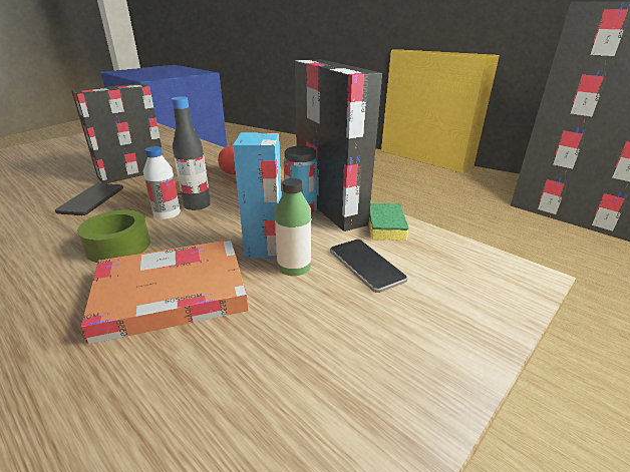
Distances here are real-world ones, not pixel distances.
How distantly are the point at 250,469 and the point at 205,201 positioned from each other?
23.36 inches

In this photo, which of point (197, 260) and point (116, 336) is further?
point (197, 260)

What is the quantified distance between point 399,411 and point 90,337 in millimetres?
400

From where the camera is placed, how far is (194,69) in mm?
2191

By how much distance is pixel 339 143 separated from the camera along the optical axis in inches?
27.75

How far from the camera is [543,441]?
1.04 metres

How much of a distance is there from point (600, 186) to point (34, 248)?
231.1cm

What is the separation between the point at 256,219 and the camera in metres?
0.65

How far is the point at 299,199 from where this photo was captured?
1.929 feet

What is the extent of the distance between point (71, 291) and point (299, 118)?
53.8cm

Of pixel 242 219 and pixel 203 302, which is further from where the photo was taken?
pixel 242 219

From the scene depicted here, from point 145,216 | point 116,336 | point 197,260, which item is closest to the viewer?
point 116,336

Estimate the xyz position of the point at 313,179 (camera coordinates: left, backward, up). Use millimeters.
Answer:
(4, -788, 116)

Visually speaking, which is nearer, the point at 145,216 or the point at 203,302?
the point at 203,302

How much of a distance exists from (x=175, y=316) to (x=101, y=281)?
14.0cm

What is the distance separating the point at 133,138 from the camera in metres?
0.97

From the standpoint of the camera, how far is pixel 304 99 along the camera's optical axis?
789mm

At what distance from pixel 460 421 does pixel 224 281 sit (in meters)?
0.36

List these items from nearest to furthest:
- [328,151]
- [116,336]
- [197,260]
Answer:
[116,336] < [197,260] < [328,151]

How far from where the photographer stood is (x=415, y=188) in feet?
8.13

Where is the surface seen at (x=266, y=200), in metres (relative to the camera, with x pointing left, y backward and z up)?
(0.080, -0.627, 0.058)

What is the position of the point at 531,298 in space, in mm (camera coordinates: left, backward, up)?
(-334, -598, -96)

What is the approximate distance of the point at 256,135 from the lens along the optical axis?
0.62 meters
